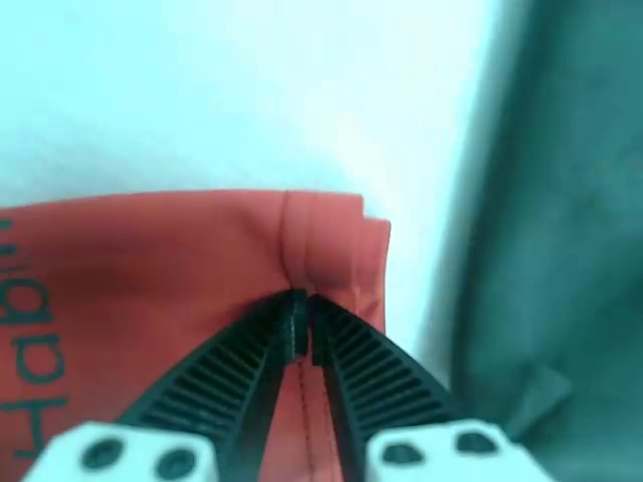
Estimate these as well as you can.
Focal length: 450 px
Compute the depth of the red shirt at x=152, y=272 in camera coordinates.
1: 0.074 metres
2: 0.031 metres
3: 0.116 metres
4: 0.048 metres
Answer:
3: 0.116 metres
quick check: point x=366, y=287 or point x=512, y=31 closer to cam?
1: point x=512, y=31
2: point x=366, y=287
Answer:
1: point x=512, y=31
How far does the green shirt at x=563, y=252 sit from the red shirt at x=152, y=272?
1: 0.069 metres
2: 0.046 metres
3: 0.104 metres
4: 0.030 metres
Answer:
3: 0.104 metres
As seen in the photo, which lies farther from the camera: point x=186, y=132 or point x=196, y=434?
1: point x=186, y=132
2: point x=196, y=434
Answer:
1: point x=186, y=132
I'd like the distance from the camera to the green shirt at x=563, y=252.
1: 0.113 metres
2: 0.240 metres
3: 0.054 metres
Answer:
1: 0.113 metres
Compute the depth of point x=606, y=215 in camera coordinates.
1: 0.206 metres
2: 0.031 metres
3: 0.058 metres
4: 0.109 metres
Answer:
4: 0.109 metres
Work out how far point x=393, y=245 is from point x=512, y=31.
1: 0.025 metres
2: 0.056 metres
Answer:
2: 0.056 metres
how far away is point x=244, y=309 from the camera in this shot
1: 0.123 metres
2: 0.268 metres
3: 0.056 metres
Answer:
1: 0.123 metres
